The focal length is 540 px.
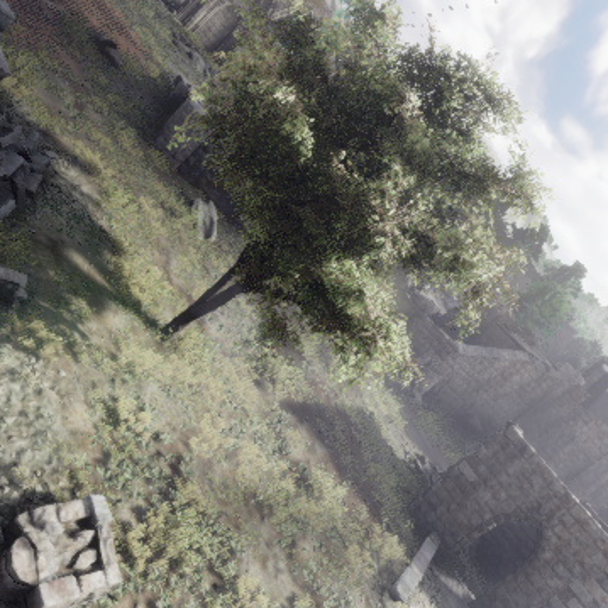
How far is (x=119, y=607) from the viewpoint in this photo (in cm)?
834

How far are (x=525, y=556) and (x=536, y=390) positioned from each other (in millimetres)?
15686

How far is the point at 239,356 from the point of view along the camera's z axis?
16.7 m

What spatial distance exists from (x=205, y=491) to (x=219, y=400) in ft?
9.71

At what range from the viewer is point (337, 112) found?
11.6 m

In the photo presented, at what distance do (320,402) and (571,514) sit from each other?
30.2 feet

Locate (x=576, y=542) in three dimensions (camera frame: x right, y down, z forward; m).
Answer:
(9.08, 7.95, 17.63)

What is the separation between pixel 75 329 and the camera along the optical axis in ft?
37.5

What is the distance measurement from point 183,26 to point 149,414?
38445 mm

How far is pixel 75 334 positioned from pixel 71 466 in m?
3.10

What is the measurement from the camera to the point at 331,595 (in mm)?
12466

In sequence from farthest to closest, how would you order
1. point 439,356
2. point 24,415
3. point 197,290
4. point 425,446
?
point 439,356 → point 425,446 → point 197,290 → point 24,415

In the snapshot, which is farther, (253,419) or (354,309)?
(253,419)

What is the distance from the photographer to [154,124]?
78.8ft

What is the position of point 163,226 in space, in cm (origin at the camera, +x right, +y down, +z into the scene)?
(-479, -265, 1876)

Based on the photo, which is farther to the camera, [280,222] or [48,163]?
[48,163]

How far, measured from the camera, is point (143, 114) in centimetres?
2344

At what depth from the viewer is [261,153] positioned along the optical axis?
12289 millimetres

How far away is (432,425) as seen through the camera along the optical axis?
103 feet

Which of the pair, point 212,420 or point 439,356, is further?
point 439,356

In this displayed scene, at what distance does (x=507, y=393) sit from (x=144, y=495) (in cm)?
3073

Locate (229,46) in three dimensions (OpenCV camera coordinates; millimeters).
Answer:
(-5909, -20554, 43854)

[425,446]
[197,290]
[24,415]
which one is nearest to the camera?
[24,415]
